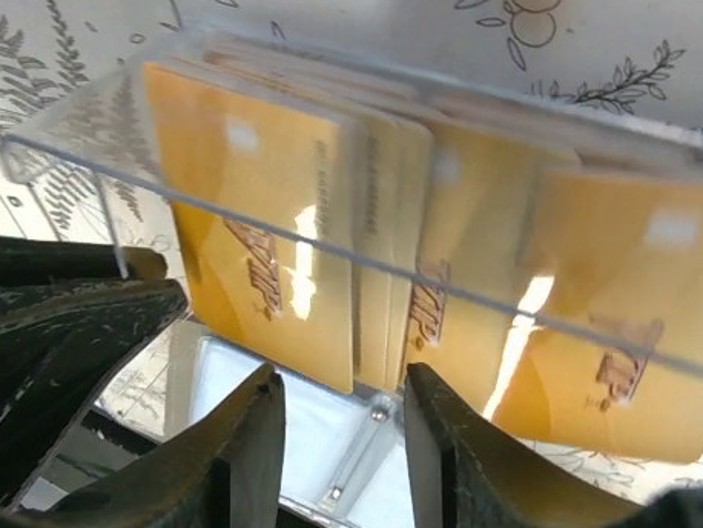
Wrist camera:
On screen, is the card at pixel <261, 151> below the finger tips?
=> no
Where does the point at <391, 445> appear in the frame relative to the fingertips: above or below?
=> below
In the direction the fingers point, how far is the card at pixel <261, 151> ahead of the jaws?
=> 1.3 inches
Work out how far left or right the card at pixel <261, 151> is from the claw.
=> left by 0.7 inches
